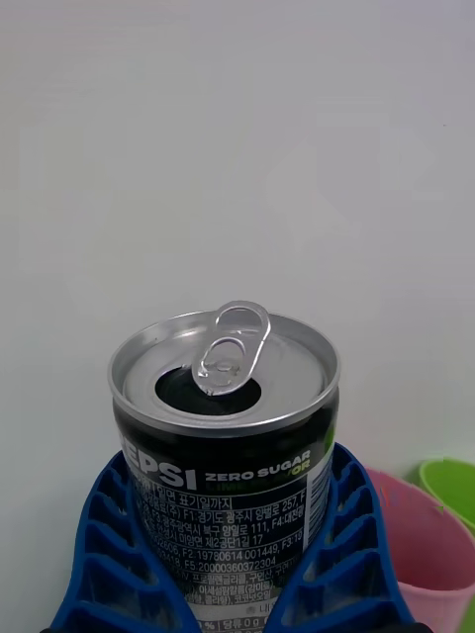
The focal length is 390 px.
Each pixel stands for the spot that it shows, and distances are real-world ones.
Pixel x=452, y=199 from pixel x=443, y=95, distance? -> about 97 mm
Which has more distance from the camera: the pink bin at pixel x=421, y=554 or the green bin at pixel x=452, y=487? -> the green bin
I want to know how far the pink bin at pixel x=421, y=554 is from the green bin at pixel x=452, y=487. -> about 127 mm
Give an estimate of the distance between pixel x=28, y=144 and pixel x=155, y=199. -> about 93 mm
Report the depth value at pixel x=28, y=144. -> about 266 mm
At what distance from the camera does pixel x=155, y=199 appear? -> about 301 mm
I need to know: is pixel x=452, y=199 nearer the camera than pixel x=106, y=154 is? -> no
